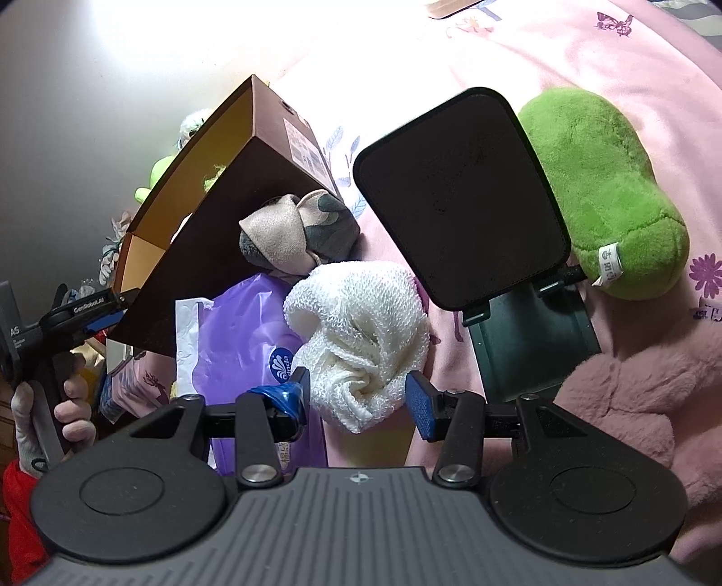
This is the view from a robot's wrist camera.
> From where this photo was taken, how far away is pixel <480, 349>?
Roughly 0.190 meters
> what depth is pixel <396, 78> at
Roughly 0.343 meters
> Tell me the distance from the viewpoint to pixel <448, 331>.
Roughly 0.202 meters
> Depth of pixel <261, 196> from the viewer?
Roughly 0.267 meters
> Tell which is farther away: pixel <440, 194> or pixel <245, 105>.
Pixel <245, 105>
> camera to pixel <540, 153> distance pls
Roughly 0.144 meters
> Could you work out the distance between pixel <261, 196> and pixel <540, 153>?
Roughly 0.215 meters
